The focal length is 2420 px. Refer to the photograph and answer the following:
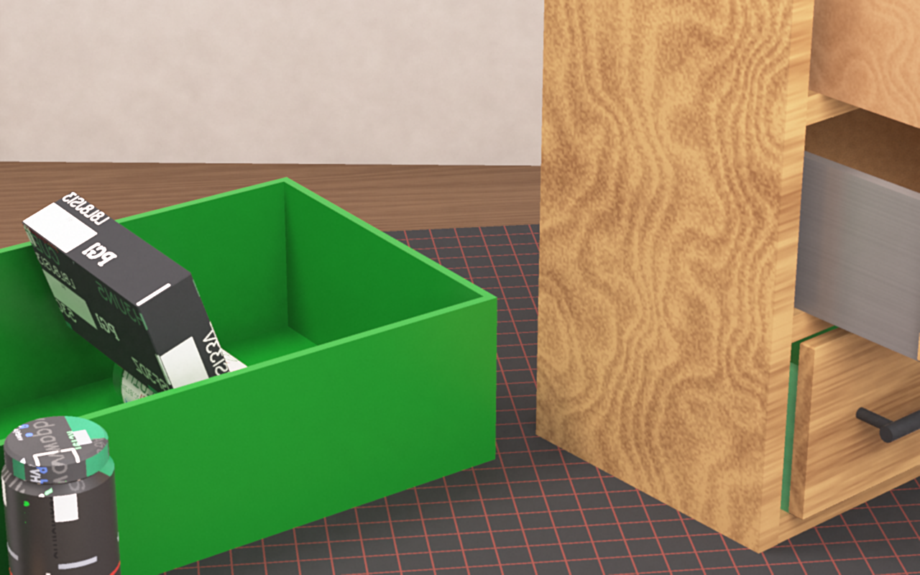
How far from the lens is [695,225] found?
148.8 cm

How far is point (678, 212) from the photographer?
1.497 metres

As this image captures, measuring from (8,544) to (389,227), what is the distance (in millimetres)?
2288

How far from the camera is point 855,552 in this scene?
1.526m

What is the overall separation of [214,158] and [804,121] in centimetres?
255.0

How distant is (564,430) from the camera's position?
164.4 centimetres

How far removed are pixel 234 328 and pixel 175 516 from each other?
31.9cm

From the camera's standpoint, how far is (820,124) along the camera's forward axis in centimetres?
156.5

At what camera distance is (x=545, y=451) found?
1.647 m

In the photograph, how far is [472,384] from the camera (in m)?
1.601

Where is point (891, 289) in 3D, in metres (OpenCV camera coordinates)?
(0.252, 0.001, 1.416)

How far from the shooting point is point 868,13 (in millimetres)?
1372

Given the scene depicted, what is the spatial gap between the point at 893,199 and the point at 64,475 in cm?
49.7

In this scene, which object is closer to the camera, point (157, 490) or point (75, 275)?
point (157, 490)

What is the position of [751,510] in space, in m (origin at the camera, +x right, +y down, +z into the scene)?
(0.183, 0.140, 1.519)

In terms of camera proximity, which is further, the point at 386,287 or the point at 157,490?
the point at 386,287

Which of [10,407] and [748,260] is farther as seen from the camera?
[10,407]
